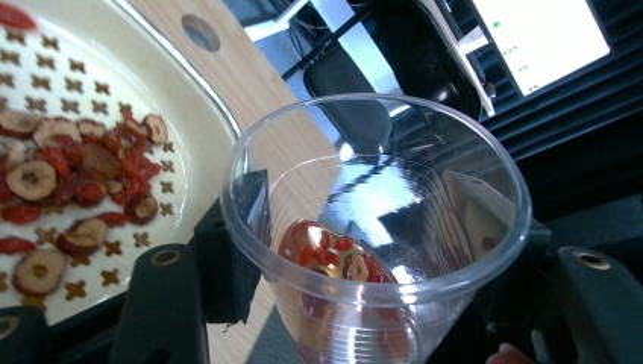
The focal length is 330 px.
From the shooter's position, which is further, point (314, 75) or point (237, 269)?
point (314, 75)

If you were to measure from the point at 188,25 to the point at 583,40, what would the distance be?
74.16 inches

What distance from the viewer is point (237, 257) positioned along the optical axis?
0.074m

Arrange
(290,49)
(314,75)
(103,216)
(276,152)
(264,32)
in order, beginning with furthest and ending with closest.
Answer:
(290,49)
(264,32)
(314,75)
(103,216)
(276,152)

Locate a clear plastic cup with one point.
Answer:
[372, 228]

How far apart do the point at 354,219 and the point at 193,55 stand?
29.9 cm

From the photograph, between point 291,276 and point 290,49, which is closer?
point 291,276

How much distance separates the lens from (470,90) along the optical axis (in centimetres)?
84.4

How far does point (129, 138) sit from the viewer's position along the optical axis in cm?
14.6

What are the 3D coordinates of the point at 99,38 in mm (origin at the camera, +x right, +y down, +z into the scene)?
(-102, -66, 150)

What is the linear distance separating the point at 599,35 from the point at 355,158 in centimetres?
201.2

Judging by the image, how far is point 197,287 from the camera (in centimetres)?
5.9

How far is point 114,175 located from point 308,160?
0.254 feet

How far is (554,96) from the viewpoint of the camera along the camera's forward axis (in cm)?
184.4

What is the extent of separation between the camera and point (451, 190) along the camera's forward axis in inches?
4.26

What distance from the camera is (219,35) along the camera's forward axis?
405 millimetres

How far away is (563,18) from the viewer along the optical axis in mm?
1521

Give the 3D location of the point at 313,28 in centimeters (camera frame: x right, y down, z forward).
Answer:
(-4.8, -93.7, 200.5)
